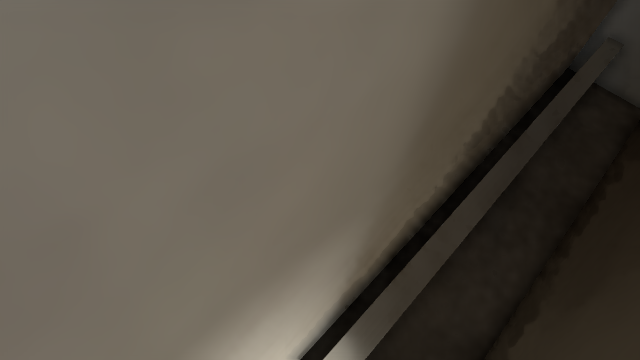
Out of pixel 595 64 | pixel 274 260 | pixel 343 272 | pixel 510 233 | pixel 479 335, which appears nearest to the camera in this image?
pixel 274 260

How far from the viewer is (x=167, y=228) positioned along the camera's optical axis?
212mm

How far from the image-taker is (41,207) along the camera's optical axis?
14.4 cm

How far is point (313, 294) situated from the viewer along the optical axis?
24.37 inches

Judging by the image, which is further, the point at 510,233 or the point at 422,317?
the point at 510,233

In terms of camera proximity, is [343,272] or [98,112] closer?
[98,112]

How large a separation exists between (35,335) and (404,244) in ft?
3.484

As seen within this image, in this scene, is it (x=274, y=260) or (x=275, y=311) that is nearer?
(x=274, y=260)

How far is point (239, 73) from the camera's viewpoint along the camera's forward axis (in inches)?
7.06

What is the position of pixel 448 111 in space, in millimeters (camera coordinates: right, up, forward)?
(160, 85, 537)

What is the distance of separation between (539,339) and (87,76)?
0.872m

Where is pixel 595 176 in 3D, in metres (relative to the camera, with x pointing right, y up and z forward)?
(0.908, 0.012, 1.426)

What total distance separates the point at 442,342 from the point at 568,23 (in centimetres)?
77.1

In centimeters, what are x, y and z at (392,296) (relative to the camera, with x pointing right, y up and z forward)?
(15.6, -25.0, 92.9)

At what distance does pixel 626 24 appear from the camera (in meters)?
1.520

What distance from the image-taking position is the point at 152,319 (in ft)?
0.867

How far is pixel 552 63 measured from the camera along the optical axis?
1155 millimetres

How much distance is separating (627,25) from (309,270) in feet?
5.336

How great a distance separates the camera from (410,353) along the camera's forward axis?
41.00 inches

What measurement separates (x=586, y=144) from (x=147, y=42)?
1.688 metres

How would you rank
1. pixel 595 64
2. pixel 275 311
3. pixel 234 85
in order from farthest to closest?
pixel 595 64, pixel 275 311, pixel 234 85

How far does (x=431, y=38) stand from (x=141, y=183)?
0.244 meters

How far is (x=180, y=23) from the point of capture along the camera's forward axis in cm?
14.0
